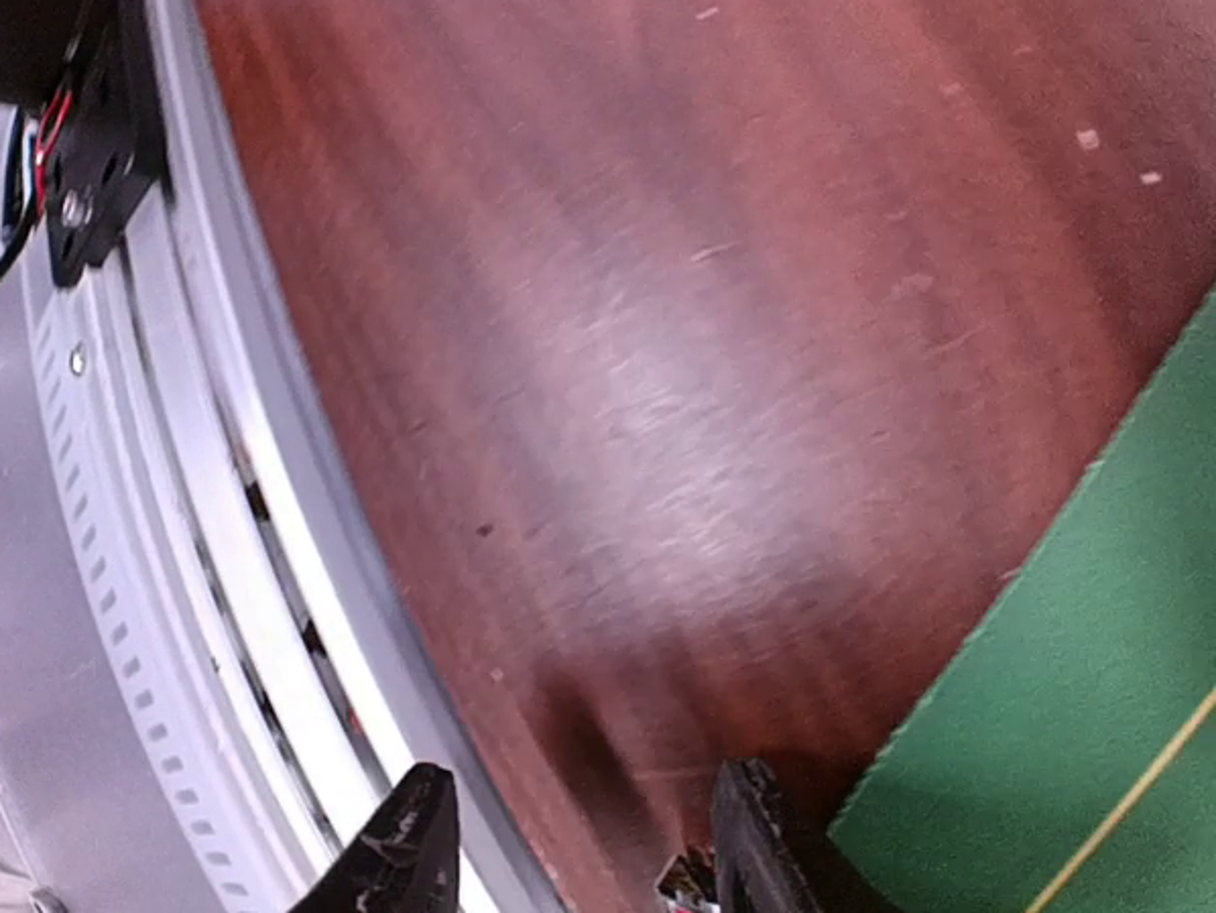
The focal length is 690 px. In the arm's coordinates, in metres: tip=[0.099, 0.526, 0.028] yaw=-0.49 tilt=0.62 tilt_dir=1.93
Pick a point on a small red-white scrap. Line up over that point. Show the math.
Small red-white scrap: pixel (690, 883)
Going straight down, the gripper lands at: (619, 763)
Offset right in the image ≈ 0.013 m
Offset up in the image ≈ -0.022 m
Image right, in the arm's axes = (cos(yaw), sin(yaw)) = (cos(-0.49), sin(-0.49)) = (0.882, -0.471)
Image up, in the arm's axes = (-sin(yaw), cos(yaw)) = (0.471, 0.882)
Move = offset right · image right + offset up · image up = 0.013 · (0.882, -0.471) + (-0.022) · (0.471, 0.882) = (0.001, -0.026) m
New position = tip + move = (0.099, 0.526) + (0.001, -0.026) = (0.100, 0.500) m
Length of the move = √(0.001² + (-0.026)²) = 0.026 m
Lined up already (within 0.02 m)? 0.026 ≥ 0.02, so no
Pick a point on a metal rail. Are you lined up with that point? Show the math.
Metal rail: pixel (177, 615)
Going straight down, the gripper lands at: (619, 763)
Offset right in the image ≈ -0.122 m
Offset up in the image ≈ 0.008 m
Image right, in the arm's axes = (cos(yaw), sin(yaw)) = (cos(-0.49), sin(-0.49)) = (0.882, -0.471)
Image up, in the arm's axes = (-sin(yaw), cos(yaw)) = (0.471, 0.882)
Move = offset right · image right + offset up · image up = -0.122 · (0.882, -0.471) + 0.008 · (0.471, 0.882) = (-0.104, 0.065) m
New position = tip + move = (0.099, 0.526) + (-0.104, 0.065) = (-0.005, 0.591) m
Length of the move = √((-0.104)² + 0.065²) = 0.123 m
Lined up (within 0.02 m)? 0.123 ≥ 0.02, so no
